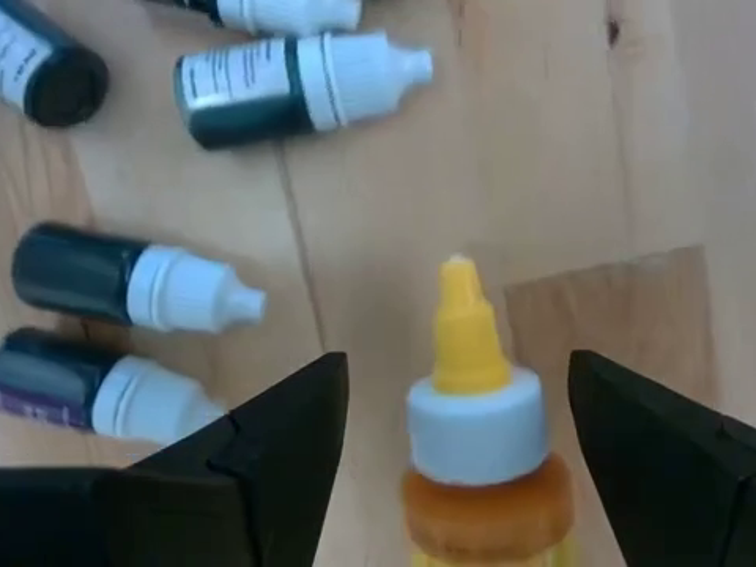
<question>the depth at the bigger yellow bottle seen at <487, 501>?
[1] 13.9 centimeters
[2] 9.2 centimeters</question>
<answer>2</answer>
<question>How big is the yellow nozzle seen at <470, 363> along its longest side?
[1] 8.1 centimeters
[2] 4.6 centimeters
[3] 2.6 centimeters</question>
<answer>3</answer>
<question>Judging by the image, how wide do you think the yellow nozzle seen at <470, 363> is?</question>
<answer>1.2 centimeters</answer>
